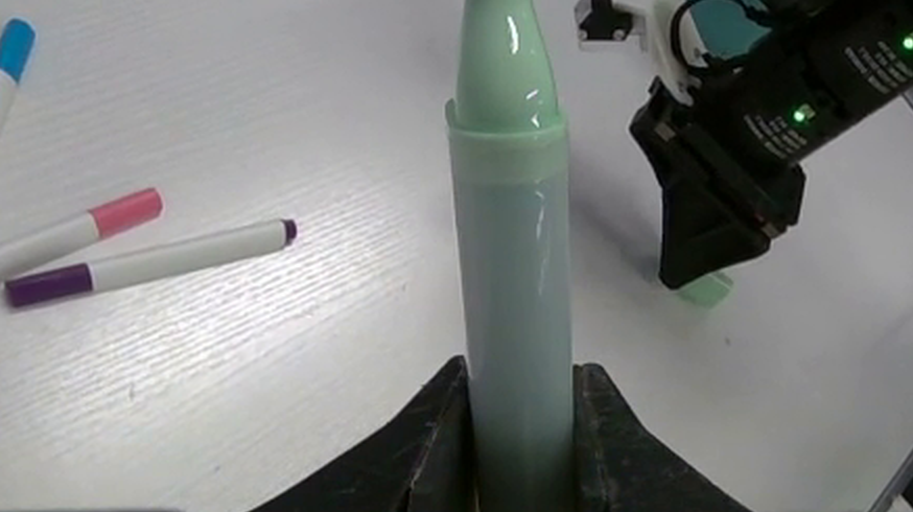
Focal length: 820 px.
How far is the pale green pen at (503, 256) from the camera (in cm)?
11.1
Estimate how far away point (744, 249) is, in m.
0.45
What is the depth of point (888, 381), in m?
0.57
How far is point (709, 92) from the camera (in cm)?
40.2
